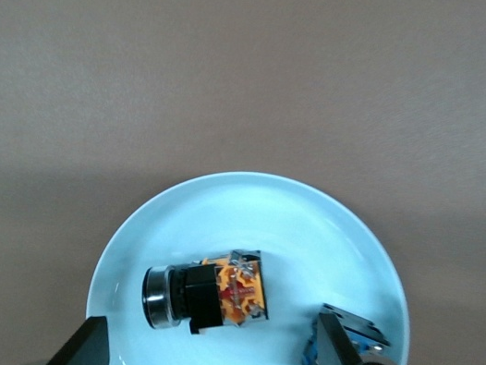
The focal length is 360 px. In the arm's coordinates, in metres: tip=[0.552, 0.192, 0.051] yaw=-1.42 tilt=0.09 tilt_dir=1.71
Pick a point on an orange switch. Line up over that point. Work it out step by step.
Orange switch: at (207, 292)
Where the gripper would land: (222, 300)
Error right in the picture ≈ -0.008 m
Error up in the picture ≈ 0.004 m
Picture right, in the arm's axes = (cos(yaw), sin(yaw)) = (cos(-1.42), sin(-1.42)) = (0.150, -0.989)
Picture up, in the arm's axes = (-sin(yaw), cos(yaw)) = (0.989, 0.150)
Move = error right * picture right + error up * picture up = -0.008 * (0.150, -0.989) + 0.004 * (0.989, 0.150) = (0.003, 0.009) m
Goal = tip + move = (0.552, 0.192) + (0.003, 0.009) = (0.555, 0.201) m
Distance to move = sqrt(0.003^2 + 0.009^2) = 0.009 m
Already lined up (within 0.02 m)? 0.009 < 0.02, so yes
